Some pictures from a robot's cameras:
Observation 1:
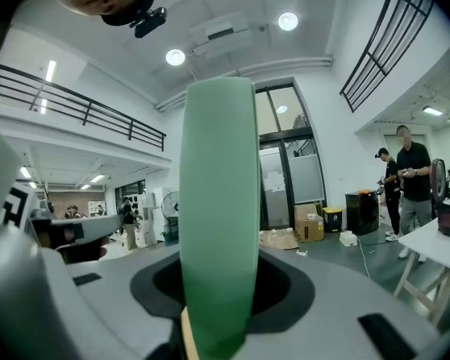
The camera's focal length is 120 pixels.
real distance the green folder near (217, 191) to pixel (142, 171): 5.11 meters
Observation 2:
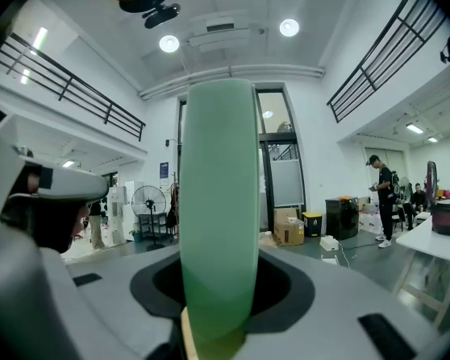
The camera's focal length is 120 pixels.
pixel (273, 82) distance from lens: 2.91 meters
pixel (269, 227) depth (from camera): 2.78 meters
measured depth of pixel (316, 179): 2.50 meters
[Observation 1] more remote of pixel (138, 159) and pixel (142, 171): pixel (142, 171)
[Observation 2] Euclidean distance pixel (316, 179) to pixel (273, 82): 2.98 meters
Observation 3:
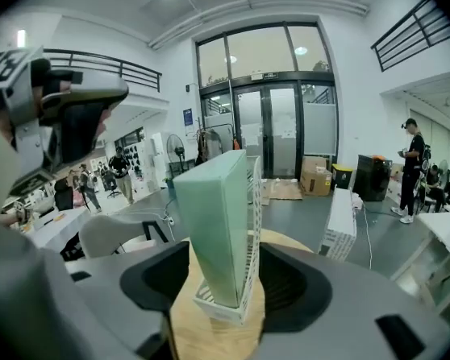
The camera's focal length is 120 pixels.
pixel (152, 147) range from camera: 3.24 meters
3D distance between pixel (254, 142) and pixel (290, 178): 1.26 meters
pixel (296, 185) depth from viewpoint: 2.45 meters
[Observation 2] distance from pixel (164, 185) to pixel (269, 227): 2.90 meters
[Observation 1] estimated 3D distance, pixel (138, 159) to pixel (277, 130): 3.73 meters
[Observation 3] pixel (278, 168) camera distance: 2.82 meters
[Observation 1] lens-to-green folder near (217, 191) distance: 0.10 meters
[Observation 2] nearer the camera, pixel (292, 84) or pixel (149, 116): pixel (292, 84)
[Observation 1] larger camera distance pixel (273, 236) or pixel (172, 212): pixel (172, 212)
